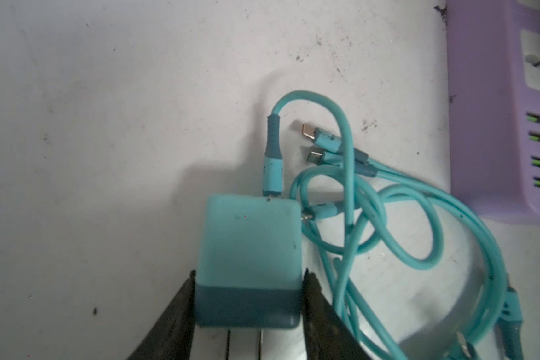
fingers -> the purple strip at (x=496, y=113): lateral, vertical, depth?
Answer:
13.3 centimeters to the right, 6.1 centimeters up and 4.9 centimeters forward, gripper frame.
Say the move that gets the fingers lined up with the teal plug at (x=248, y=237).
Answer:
0.1 centimeters to the right and 2.8 centimeters up should do it.
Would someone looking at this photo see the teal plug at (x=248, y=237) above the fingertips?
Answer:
Yes.
